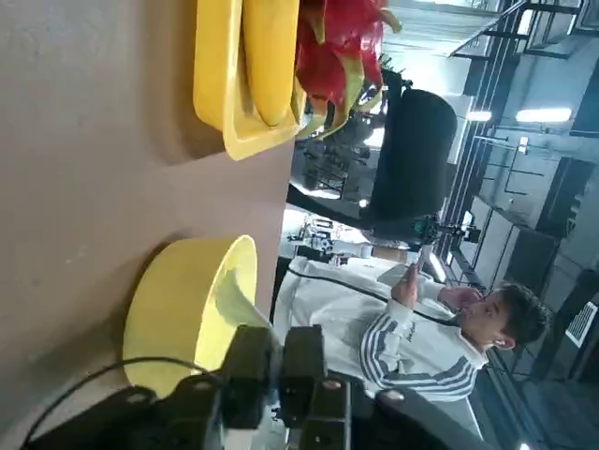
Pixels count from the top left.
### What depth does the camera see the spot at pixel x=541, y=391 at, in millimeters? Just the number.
4237

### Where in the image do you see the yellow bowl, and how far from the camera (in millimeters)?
x=179, y=299, 184 mm

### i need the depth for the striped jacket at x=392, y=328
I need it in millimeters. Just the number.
1179

